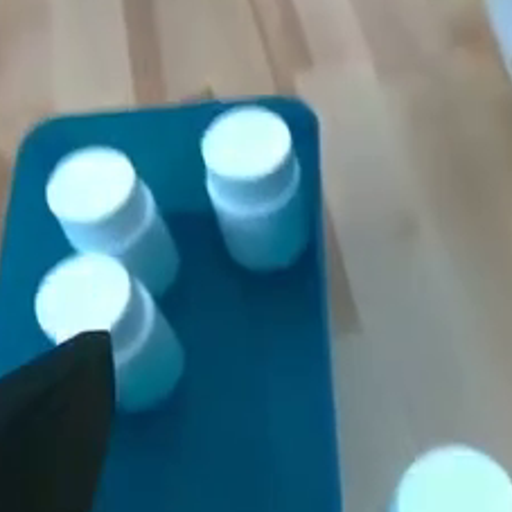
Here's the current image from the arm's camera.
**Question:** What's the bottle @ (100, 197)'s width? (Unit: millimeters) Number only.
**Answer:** 36

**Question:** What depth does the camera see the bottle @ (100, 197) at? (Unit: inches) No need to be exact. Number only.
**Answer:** 11

